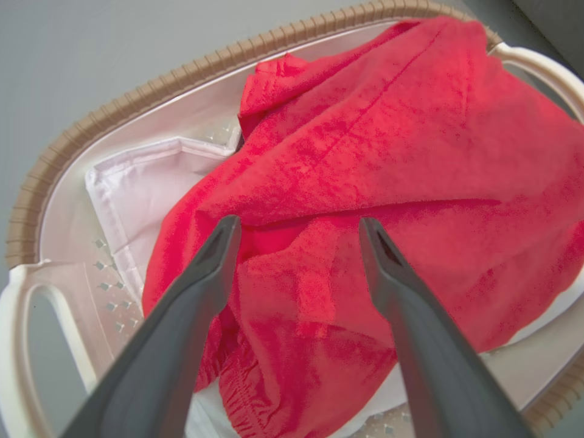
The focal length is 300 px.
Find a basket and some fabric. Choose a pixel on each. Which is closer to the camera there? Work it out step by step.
Basket: at (546, 368), depth ≈ 15.0 cm
Fabric: at (403, 135), depth ≈ 11.9 cm
Comparison: 11.9 < 15.0
Answer: fabric
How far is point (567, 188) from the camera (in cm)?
12.7
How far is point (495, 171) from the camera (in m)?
0.123
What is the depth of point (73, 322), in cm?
14.1
